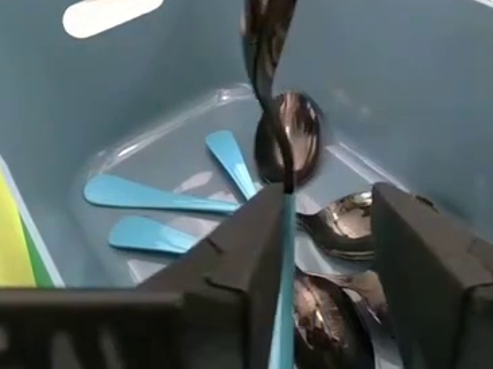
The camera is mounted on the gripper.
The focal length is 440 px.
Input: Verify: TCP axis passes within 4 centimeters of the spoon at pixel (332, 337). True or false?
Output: False.
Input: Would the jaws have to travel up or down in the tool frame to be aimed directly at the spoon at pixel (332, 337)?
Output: Down.
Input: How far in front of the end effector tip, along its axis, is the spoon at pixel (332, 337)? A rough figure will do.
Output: ~6 centimeters.
